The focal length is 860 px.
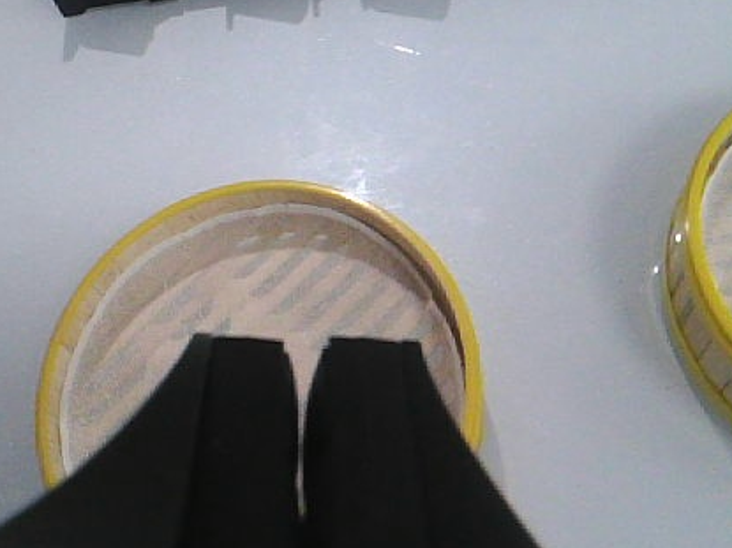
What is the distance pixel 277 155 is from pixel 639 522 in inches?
11.45

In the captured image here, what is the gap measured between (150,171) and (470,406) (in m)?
0.267

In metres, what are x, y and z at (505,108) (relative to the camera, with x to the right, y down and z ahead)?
(0.087, -0.103, 0.540)

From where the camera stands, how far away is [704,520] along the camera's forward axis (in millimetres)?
433

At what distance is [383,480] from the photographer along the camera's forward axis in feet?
0.289

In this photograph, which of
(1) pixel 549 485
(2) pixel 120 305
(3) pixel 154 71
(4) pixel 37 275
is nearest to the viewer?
(1) pixel 549 485

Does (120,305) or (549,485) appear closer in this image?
(549,485)

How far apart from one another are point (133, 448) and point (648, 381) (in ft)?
1.356

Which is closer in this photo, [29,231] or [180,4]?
[29,231]

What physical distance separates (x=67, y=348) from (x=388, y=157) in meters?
0.222

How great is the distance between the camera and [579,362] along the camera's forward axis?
0.471m

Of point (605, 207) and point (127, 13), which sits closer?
point (605, 207)

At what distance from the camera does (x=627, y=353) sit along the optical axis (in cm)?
46.9

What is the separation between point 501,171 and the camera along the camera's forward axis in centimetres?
52.4

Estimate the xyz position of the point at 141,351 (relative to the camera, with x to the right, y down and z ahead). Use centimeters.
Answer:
(-12.6, 4.4, 48.5)

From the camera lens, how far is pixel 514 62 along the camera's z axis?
21.76 inches

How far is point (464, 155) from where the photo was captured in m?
0.531

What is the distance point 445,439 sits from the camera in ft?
0.316

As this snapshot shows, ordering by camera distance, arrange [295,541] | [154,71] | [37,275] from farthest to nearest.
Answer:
[154,71] → [37,275] → [295,541]

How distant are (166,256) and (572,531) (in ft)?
0.847

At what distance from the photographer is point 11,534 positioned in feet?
0.236

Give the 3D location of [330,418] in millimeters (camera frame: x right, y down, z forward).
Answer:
(-4, 16, 99)

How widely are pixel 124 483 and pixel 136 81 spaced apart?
1.776 feet
